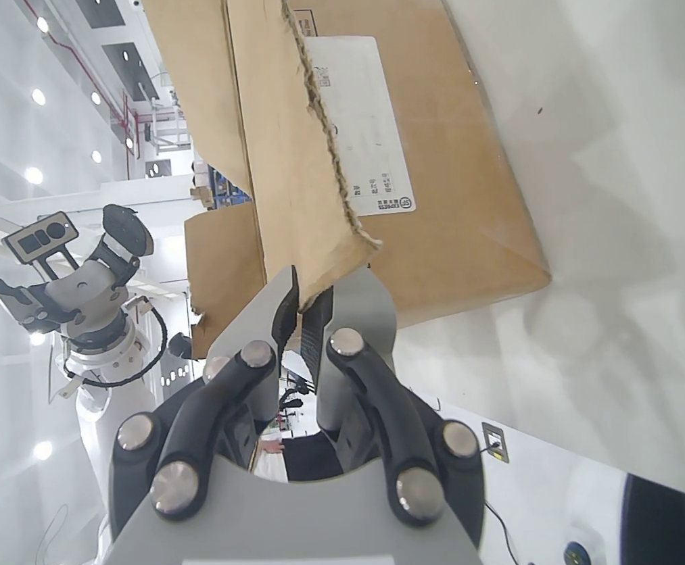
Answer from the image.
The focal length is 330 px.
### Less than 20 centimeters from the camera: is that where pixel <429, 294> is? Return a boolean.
True

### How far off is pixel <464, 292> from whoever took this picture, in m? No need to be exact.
It's 0.17 meters away.

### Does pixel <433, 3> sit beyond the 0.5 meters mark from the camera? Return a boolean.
False

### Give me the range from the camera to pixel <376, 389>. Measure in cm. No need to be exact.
Around 8 centimeters.

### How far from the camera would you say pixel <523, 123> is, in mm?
Close to 175 millimeters.

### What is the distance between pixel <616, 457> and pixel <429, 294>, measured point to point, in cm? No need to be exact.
Just about 11 centimeters.

